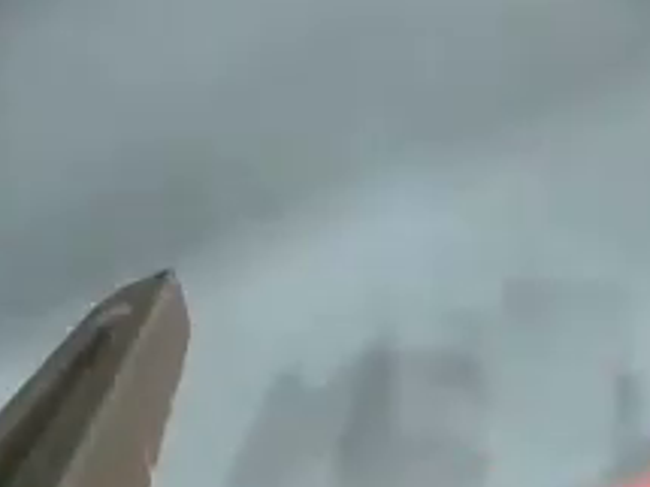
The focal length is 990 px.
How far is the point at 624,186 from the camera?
1.149 ft

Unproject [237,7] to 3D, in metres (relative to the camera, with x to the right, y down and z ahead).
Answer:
(-0.032, -0.093, 0.421)

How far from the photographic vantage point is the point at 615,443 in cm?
30.0

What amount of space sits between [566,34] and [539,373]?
14.7 cm

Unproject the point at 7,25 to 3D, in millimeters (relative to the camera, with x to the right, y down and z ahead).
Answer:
(-122, -84, 432)

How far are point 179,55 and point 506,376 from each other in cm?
18.7

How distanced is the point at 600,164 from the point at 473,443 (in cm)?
11.7

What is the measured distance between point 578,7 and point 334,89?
0.103 meters

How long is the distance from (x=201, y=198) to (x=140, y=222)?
2.3cm

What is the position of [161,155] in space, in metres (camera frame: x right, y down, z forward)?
(-0.058, -0.031, 0.388)

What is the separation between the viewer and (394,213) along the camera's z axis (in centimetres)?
35.9

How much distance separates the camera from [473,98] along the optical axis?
38.1 centimetres

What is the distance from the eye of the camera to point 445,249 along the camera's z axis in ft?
1.142

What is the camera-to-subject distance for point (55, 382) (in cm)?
10.8

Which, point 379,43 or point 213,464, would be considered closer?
point 213,464

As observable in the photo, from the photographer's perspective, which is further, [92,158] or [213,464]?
[92,158]

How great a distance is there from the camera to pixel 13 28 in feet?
1.412

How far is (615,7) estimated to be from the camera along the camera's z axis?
1.292 feet

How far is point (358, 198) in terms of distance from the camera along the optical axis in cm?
36.5

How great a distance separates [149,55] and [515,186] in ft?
0.508
